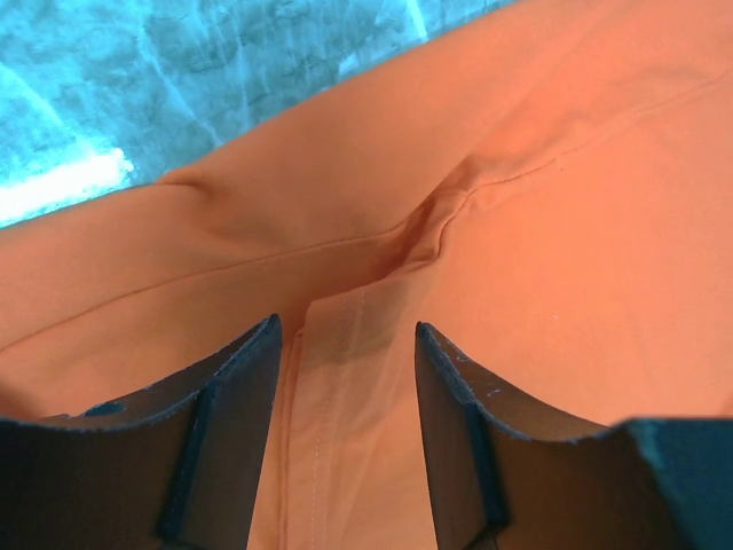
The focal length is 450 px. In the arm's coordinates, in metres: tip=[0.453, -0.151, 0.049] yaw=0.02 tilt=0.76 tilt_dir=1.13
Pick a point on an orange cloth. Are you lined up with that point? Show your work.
Orange cloth: pixel (518, 186)
Where the gripper would land, going straight down: (323, 309)
Error right in the picture ≈ 0.091 m
Error up in the picture ≈ 0.046 m
Picture right, in the arm's axes = (cos(yaw), sin(yaw)) = (cos(0.02), sin(0.02)) = (1.000, 0.020)
Picture up, in the arm's axes = (-sin(yaw), cos(yaw)) = (-0.020, 1.000)
Move = error right * picture right + error up * picture up = 0.091 * (1.000, 0.020) + 0.046 * (-0.020, 1.000) = (0.090, 0.048) m
Target = tip + move = (0.453, -0.151) + (0.090, 0.048) = (0.543, -0.103) m
Distance to move = sqrt(0.090^2 + 0.048^2) = 0.102 m
Lined up (within 0.02 m)? 0.102 >= 0.02, so no
